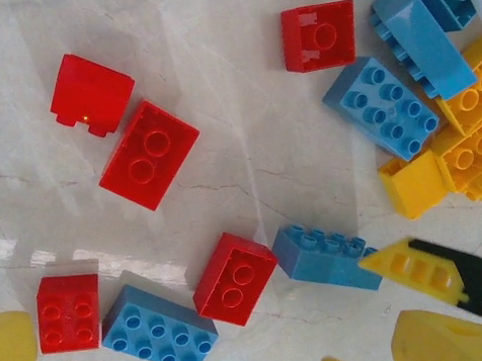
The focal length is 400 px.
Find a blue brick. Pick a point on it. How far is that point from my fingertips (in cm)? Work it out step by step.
Where the fingertips would meet: at (214, 331), depth ~ 9.3 cm
Blue brick: at (148, 327), depth ~ 22.9 cm
Forward = object depth - fingertip depth = 22.9 - 9.3 = 13.6 cm
Right of the fingertips ~ -3.7 cm
Down from the fingertips ~ 4.9 cm
Distance = sqrt(forward**2 + right**2 + down**2) = sqrt(13.6**2 + (-3.7)**2 + 4.9**2) = 14.9 cm
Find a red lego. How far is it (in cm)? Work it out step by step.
Position in the image: (316, 30)
Edge pixels: (283, 42), (353, 32)
Size in pixels = sqrt((353 - 283)**2 + (42 - 32)**2) = 71 px
Actual size ~ 3.6 cm
Depth = focal length * actual size / size in pixels = 400 * 3.6 / 71 = 20.3 cm
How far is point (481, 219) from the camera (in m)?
0.30
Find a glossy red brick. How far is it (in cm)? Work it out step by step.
Position in the image: (154, 147)
Edge pixels: (125, 197), (171, 115)
Size in pixels = sqrt((171 - 125)**2 + (197 - 115)**2) = 94 px
Actual size ~ 4.7 cm
Depth = focal length * actual size / size in pixels = 400 * 4.7 / 94 = 20.0 cm
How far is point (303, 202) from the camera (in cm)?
25.4
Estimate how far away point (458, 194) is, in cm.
28.4
